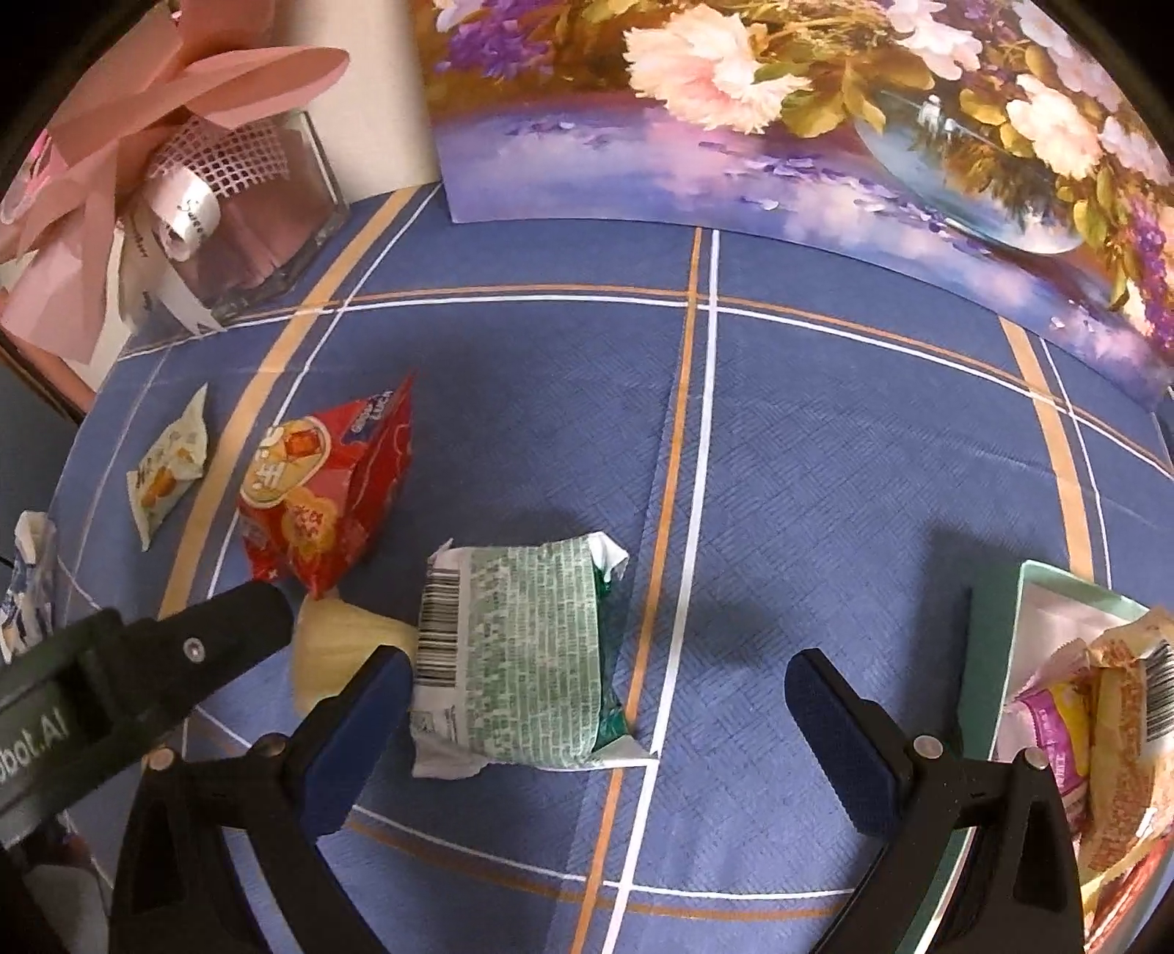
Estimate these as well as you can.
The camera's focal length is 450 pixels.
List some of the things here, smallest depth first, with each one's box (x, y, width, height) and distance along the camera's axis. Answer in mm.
yellow round object: [291, 594, 127, 121], 105 mm
red snack bag: [238, 378, 174, 221], 106 mm
green snack packet: [411, 532, 239, 247], 107 mm

